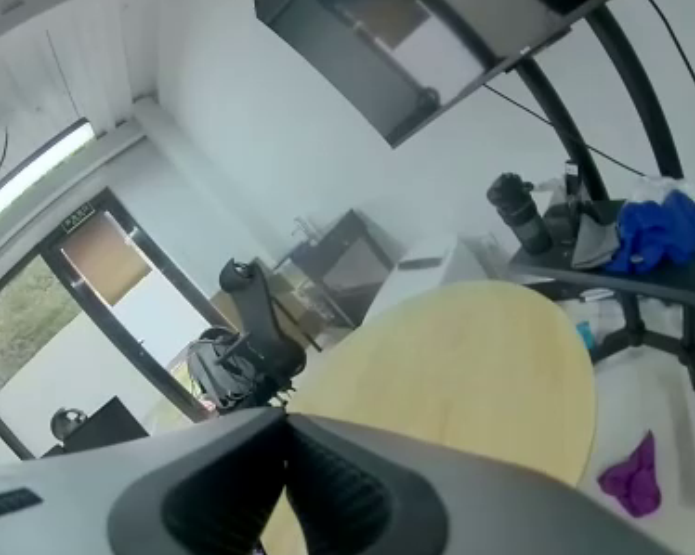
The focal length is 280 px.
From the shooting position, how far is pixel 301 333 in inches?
88.64

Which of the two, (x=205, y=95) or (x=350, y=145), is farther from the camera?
(x=205, y=95)

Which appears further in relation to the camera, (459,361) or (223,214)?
(223,214)

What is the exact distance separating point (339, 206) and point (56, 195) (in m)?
2.31

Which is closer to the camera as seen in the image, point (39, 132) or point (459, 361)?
point (459, 361)

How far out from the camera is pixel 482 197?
1024mm

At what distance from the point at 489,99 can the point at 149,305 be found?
2.71 meters

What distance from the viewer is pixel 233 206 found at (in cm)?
208.4

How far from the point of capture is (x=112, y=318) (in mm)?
1900

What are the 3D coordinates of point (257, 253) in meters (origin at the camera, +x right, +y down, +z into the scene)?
(-0.772, -0.210, 2.320)

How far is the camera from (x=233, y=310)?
88.24 inches

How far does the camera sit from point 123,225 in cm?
201.7

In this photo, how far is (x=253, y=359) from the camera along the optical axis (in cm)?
124.0

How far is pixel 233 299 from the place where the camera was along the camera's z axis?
1595 millimetres

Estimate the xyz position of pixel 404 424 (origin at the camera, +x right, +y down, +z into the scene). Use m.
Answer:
(0.084, 0.203, 0.374)

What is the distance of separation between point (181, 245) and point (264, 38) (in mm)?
1825

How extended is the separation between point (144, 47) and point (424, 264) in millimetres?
2349
